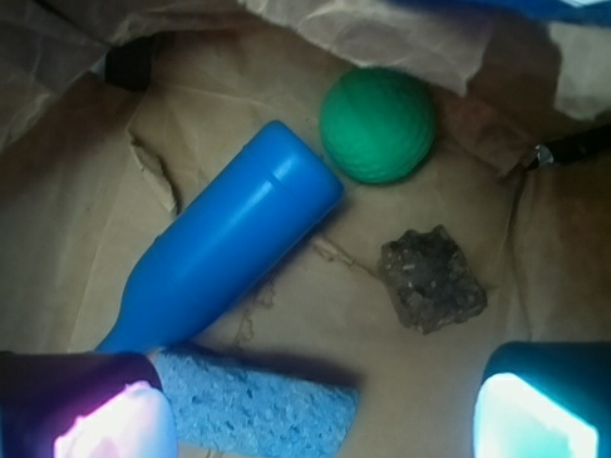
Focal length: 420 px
Can you see whether point (600, 89) or the brown paper bag at (44, 217) is farther from the camera?
the brown paper bag at (44, 217)
